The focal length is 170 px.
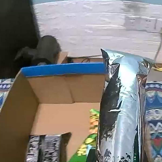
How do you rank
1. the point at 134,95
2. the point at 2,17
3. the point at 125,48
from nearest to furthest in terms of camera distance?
the point at 134,95 < the point at 2,17 < the point at 125,48

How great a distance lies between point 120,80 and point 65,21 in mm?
867

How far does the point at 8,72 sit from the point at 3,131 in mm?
559

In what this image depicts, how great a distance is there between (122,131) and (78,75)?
0.237 m

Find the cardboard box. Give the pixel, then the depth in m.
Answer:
[14, 134], 0.279 m

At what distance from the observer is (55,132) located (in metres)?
0.334

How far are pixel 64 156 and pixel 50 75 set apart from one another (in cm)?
15.9

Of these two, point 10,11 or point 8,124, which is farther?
point 10,11

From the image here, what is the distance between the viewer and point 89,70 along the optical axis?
31.0 centimetres

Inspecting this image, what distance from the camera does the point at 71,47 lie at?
101.8cm

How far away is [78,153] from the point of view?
245 mm

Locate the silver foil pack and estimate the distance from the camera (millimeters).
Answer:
(121, 118), 96 millimeters

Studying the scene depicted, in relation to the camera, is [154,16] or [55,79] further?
[154,16]

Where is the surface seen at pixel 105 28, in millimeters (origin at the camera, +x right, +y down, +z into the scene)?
(126, -297, 883)

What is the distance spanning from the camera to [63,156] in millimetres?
277

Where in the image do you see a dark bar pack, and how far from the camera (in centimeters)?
(43, 157), 26.5 centimeters

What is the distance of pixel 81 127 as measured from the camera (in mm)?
334

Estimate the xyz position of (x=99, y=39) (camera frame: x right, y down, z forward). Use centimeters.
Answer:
(10.2, -24.5, 94.0)

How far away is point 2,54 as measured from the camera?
2.249 feet

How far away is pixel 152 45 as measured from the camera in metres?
0.884
